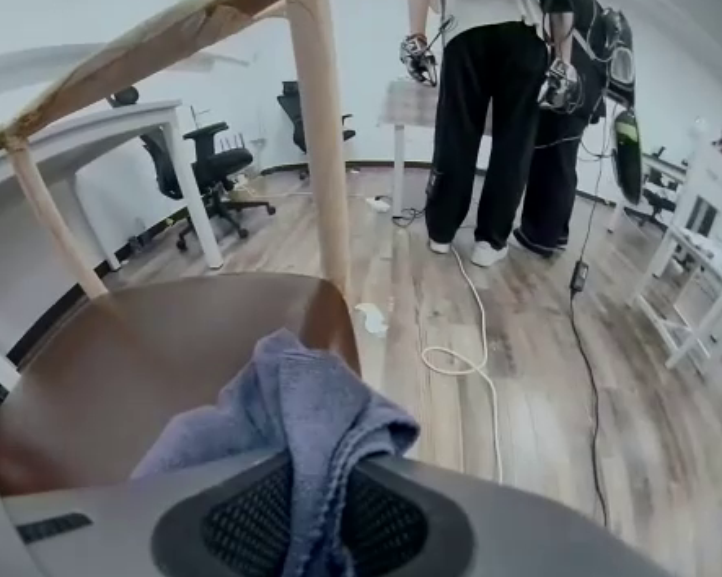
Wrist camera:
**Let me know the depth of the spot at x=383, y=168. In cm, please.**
The depth is 289.8 cm.

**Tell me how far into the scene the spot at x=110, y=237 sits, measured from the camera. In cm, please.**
Looks like 114.1 cm.

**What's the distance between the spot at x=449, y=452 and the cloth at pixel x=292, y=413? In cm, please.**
approx 52.9 cm

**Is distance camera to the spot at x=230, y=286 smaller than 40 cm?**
Yes.

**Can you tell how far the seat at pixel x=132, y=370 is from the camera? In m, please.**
Estimated at 0.130 m.

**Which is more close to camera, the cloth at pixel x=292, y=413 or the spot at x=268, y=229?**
That's the cloth at pixel x=292, y=413.

